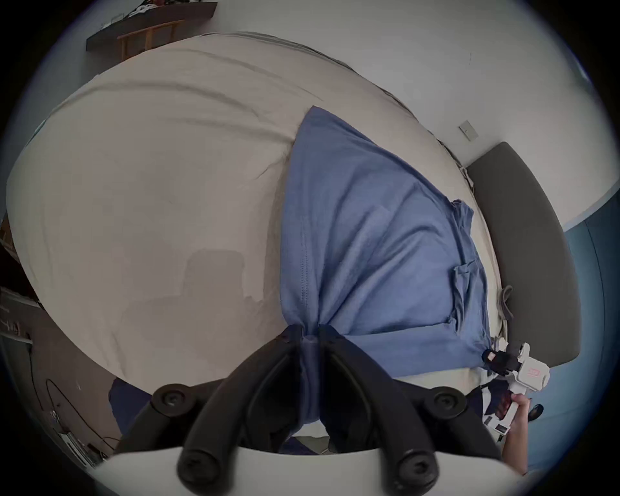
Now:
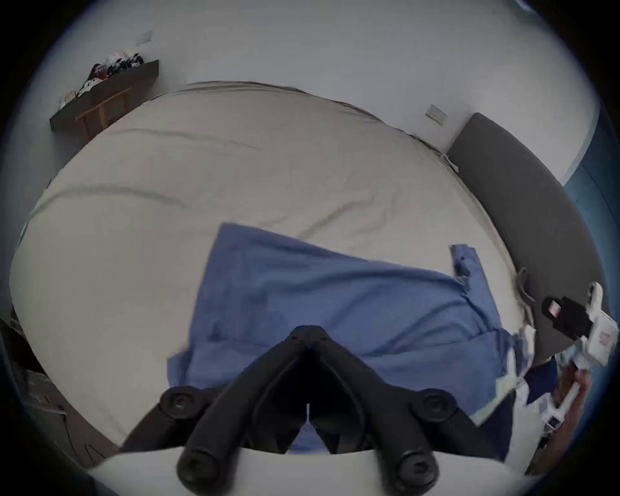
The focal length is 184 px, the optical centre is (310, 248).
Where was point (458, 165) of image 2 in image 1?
[474, 181]
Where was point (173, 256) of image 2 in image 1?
[241, 146]
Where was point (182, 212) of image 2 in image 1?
[253, 117]
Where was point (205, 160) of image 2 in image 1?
[274, 90]
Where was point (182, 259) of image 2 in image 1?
[251, 150]
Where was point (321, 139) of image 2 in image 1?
[370, 111]
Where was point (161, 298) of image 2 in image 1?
[220, 175]
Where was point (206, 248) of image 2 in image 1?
[276, 149]
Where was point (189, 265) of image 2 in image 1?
[257, 157]
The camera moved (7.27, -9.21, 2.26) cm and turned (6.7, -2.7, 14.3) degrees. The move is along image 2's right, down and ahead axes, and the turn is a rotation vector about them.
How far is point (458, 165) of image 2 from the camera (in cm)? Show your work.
In image 1: (474, 181)
Lens distortion: too large to triangulate
Depth by eye ≈ 94.7 cm
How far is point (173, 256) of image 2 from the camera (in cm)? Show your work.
In image 1: (241, 146)
Lens distortion: too large to triangulate
Depth by eye ≈ 19.5 cm
